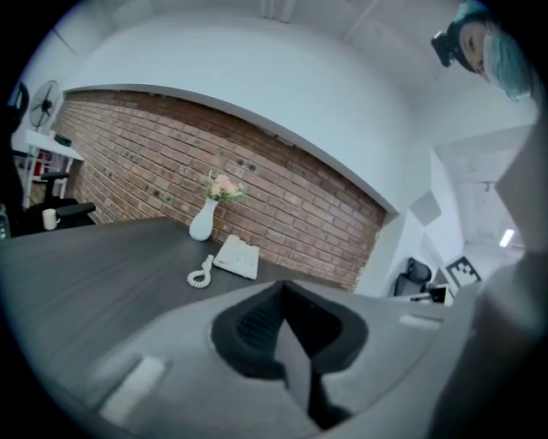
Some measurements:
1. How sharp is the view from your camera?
The image is rather soft, with the closest parts at the bottom and right looking blurry.
2. At what distance from the camera does the spot at pixel (379, 121) appear?
67.4 cm
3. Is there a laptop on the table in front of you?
No, I don't see a laptop on the table.
4. How far off is the spot at pixel (193, 184) from whoever took this picture?
61.9 cm
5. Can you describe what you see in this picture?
I see a dark table with a white vase of flowers, a white keypad-like device and a coiled white cord on it, in a room with a brick wall, office chairs and a masked person at the upper right.
6. is the spot at pixel (256, 200) behind the telephone at (237, 256) depth-wise
Reply YES or NO.
YES
